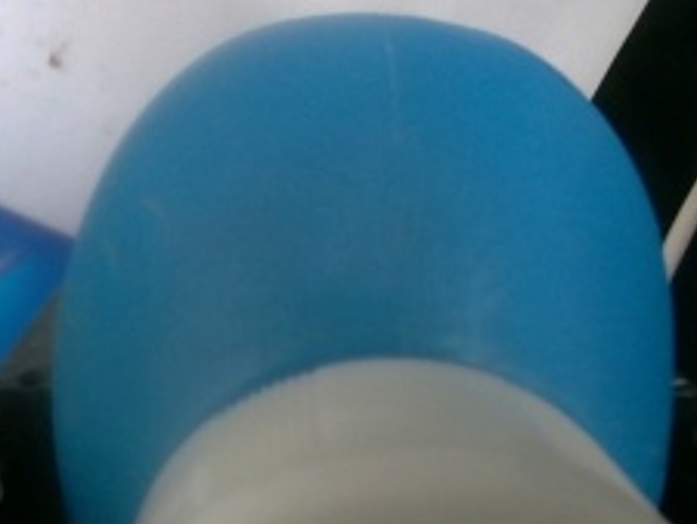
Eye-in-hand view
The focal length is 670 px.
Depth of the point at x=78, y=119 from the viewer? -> about 13.3 in
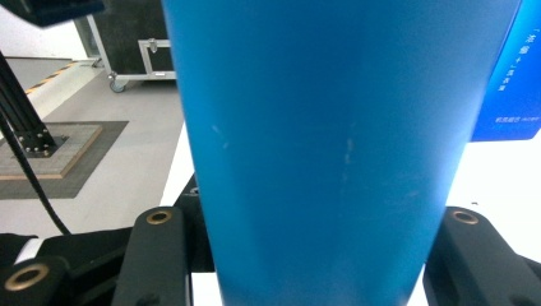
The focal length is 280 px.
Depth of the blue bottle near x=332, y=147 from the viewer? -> about 1.7 in
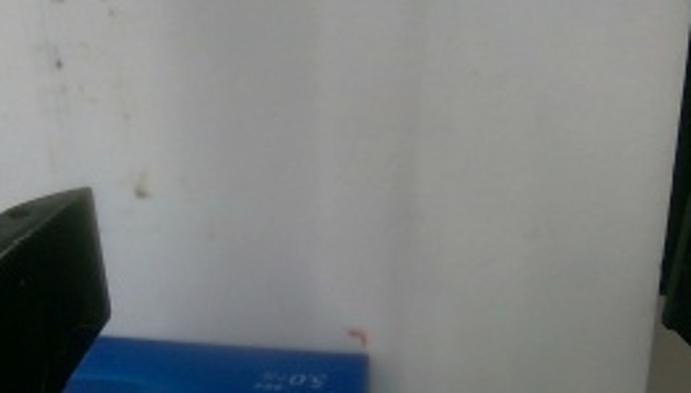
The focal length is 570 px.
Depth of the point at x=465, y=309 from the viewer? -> about 11.5 in
